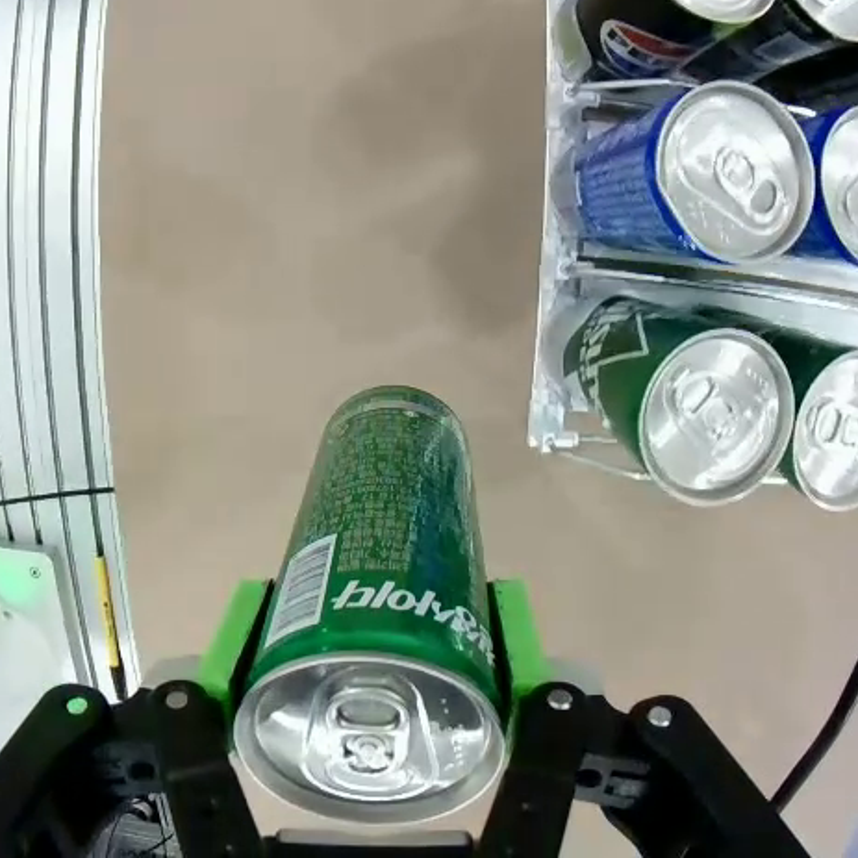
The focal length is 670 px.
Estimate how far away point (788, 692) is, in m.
0.360
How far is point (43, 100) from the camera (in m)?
0.415
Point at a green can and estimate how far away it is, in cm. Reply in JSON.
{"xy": [367, 719], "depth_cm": 10.3}
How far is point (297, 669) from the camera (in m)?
0.099
